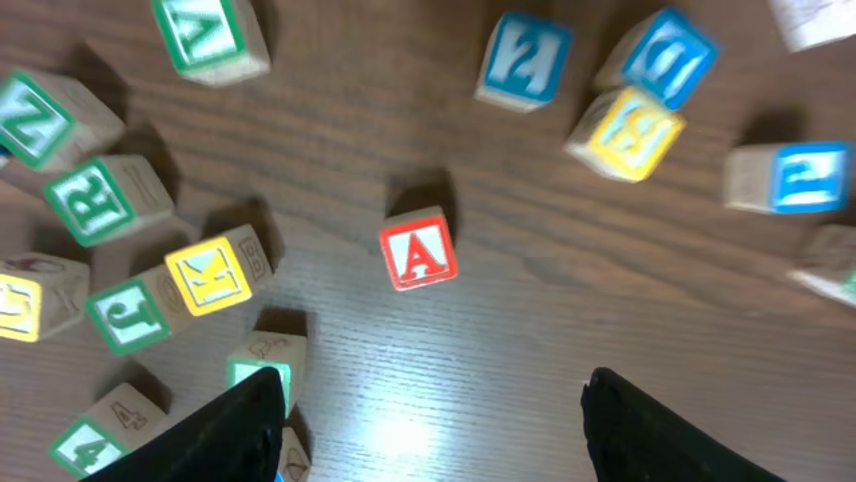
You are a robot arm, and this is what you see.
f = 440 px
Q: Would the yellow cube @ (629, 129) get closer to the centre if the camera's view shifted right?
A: Yes
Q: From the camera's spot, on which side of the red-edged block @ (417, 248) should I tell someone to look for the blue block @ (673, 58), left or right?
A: Right
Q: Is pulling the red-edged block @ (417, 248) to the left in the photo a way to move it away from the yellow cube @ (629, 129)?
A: Yes
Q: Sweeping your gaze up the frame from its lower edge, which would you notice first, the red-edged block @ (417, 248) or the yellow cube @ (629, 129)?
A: The red-edged block
